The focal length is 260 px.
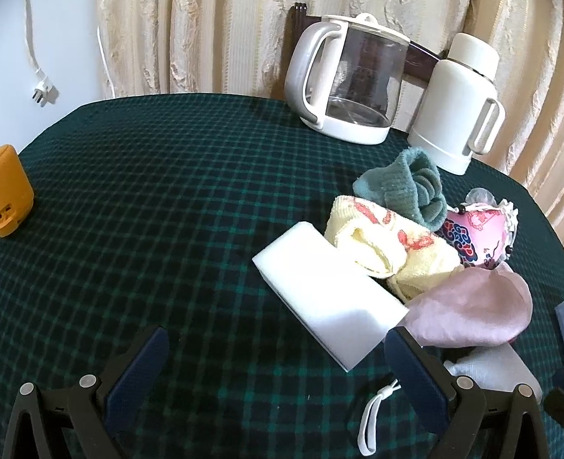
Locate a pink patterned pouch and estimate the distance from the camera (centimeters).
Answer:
(479, 236), 17.4 centimeters

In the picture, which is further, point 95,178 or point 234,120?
point 234,120

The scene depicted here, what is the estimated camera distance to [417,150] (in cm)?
18.4

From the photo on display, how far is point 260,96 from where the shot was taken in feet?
1.634

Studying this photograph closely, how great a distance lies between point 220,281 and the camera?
0.164 meters

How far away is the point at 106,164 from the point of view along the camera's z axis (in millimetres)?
248

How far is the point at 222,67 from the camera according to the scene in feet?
1.533

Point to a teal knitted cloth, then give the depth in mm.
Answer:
[404, 186], 191 mm

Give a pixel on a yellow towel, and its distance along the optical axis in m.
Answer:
(383, 240), 0.165 m

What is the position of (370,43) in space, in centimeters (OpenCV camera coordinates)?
(11.5, -24.6, 25.5)

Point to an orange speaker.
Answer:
[1,195]

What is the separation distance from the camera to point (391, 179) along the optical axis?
20.0cm

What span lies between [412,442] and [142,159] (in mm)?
356

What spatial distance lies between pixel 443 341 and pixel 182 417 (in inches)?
5.98

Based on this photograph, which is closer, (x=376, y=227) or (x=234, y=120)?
(x=376, y=227)

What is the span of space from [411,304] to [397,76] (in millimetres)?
331

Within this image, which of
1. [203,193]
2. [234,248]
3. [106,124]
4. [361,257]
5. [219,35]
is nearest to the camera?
[361,257]

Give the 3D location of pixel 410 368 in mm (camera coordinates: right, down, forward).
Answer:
(50, 51, 78)

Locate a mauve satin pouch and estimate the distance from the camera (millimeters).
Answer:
[474,307], 116 millimeters

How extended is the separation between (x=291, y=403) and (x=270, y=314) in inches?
2.25

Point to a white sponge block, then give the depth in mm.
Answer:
(329,299), 129 mm

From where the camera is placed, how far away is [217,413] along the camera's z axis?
4.16 inches

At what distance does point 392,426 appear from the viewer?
106 millimetres
